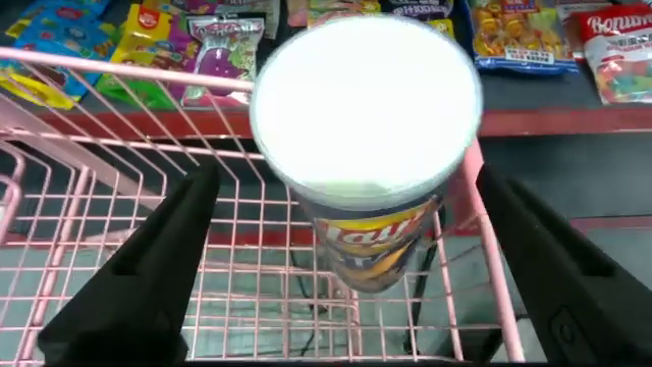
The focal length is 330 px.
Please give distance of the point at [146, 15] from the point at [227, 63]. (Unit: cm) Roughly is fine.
Approx. 18cm

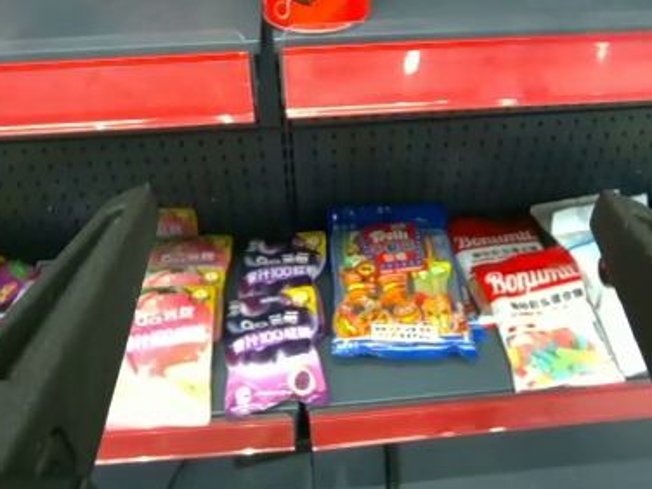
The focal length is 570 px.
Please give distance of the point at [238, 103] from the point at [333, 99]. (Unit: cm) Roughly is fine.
Approx. 5cm

